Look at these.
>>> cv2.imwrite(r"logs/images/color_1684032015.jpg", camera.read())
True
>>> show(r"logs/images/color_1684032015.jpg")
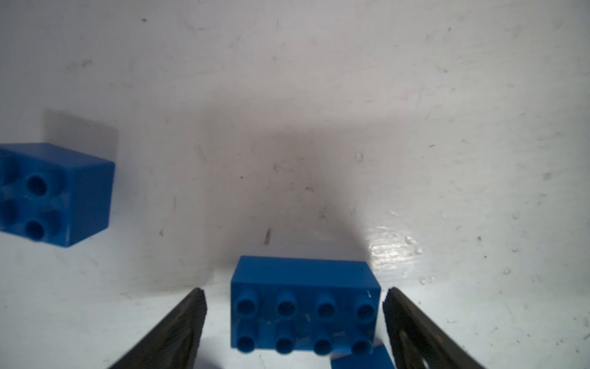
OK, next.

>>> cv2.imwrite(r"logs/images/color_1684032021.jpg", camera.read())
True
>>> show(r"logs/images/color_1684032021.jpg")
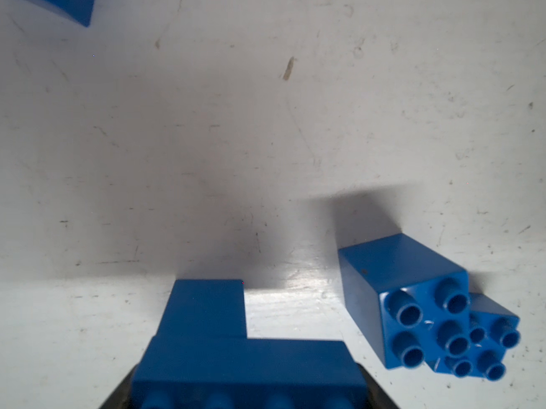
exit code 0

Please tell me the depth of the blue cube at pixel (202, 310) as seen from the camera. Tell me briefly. The camera is 10.3 centimetres from the blue cube at pixel (202, 310).
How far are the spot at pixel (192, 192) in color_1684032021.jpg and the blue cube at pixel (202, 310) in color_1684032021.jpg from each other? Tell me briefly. About 4.6 centimetres.
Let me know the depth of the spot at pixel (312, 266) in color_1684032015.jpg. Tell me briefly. Estimated at 9.9 centimetres.
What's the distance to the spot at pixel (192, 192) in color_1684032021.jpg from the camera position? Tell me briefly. Roughly 11.8 centimetres.
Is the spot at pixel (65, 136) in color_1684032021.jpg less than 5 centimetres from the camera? No
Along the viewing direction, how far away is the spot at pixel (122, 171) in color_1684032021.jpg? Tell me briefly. It's 11.2 centimetres away.
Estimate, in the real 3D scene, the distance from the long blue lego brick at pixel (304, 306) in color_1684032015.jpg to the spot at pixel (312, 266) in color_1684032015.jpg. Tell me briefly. approx 1.7 centimetres
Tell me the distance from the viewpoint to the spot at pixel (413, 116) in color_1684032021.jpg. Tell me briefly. It's 12.4 centimetres away.
